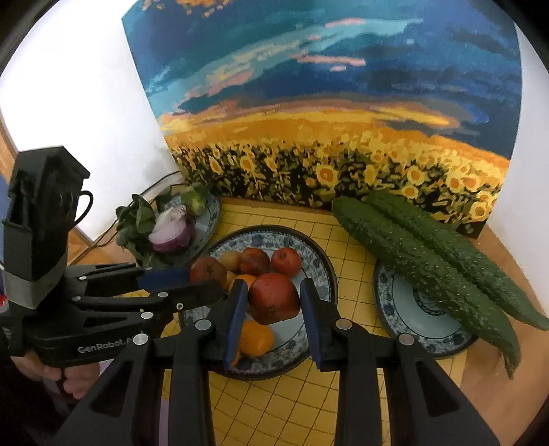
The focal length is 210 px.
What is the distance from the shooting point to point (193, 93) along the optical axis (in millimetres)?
223

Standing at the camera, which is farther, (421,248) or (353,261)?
(353,261)

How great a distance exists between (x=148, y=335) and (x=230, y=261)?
0.162 m

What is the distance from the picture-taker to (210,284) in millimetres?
145

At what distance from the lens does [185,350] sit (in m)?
0.062

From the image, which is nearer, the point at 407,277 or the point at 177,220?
the point at 407,277

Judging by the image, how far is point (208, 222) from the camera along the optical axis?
31.2 centimetres

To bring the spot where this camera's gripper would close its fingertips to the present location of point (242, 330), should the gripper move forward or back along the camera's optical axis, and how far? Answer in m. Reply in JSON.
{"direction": "forward", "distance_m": 0.041}

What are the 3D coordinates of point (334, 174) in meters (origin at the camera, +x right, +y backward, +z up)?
(0.068, -0.233, 0.065)

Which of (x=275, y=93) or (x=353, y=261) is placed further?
(x=353, y=261)

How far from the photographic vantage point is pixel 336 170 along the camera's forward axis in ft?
0.748

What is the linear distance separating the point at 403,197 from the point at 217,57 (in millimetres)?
266

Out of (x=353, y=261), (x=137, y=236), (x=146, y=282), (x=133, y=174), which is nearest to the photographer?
(x=146, y=282)

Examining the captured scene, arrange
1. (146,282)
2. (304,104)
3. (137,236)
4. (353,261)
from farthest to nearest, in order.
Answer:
(137,236) > (353,261) > (304,104) > (146,282)

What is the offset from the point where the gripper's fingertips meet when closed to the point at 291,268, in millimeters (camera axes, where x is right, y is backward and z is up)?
(15, -78, -1)

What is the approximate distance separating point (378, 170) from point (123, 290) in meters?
0.272

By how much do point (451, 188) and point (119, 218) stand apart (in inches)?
17.74

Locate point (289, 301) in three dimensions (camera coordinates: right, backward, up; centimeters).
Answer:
(0.8, -11.5, -4.1)

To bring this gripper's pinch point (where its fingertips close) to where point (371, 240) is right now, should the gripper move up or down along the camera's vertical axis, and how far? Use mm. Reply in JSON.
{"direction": "up", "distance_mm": 27}

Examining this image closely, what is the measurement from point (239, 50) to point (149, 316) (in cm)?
24.5

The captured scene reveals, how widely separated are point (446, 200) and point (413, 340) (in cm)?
19.6

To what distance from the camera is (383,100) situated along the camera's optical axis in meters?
0.147

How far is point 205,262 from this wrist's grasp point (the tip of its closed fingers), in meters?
0.066

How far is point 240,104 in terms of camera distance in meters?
0.214

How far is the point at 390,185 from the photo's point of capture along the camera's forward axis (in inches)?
8.14

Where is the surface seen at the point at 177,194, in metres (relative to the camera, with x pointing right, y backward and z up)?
(-0.157, -0.312, 0.057)

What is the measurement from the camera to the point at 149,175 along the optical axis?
0.406 m
